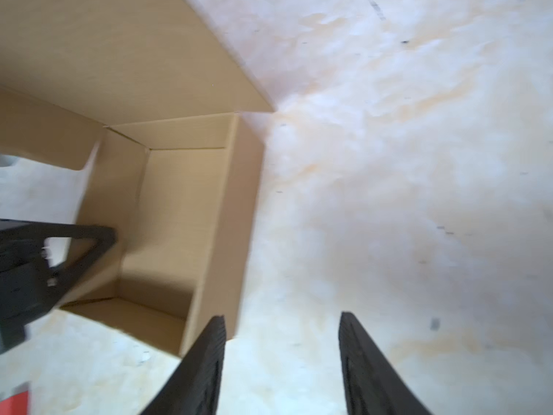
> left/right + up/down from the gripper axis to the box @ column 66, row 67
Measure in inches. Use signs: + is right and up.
-4.7, 3.3
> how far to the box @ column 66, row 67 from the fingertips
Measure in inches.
6.8
